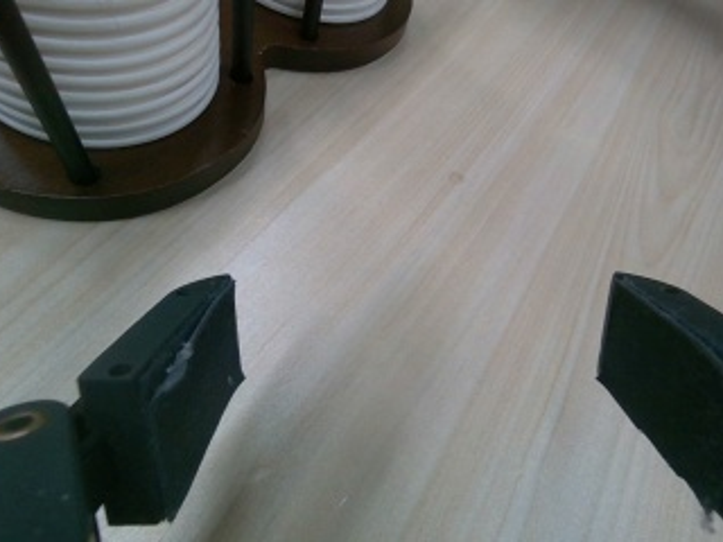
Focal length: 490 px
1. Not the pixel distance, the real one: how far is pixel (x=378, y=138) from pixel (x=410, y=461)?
4.6 inches
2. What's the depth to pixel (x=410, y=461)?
5.1 inches
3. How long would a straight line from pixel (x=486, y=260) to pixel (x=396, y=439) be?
2.8 inches
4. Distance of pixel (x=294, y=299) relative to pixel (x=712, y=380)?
4.1 inches
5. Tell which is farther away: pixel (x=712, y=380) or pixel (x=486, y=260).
Pixel (x=486, y=260)
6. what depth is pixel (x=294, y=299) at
5.7 inches
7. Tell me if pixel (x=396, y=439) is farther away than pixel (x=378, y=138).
Nope
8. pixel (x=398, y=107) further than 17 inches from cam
Nope
